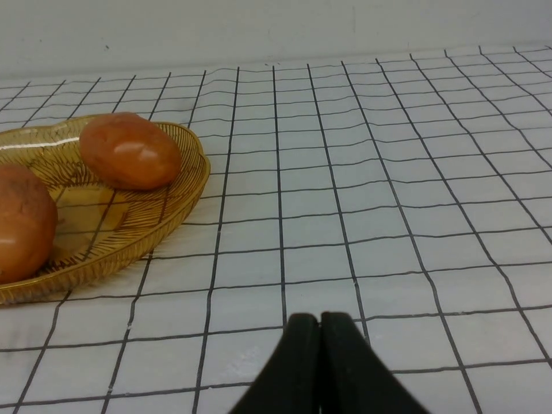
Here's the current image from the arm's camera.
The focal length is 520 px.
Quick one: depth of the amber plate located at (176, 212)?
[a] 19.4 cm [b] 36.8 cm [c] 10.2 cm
[b] 36.8 cm
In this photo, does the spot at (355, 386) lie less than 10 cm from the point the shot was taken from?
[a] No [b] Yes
[b] Yes
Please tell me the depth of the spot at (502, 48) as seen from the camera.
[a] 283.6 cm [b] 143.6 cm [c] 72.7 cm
[c] 72.7 cm
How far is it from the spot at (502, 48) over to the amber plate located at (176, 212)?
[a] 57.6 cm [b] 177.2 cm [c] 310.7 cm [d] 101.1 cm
[a] 57.6 cm
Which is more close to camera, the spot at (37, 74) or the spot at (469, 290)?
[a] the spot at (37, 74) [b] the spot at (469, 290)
[b] the spot at (469, 290)
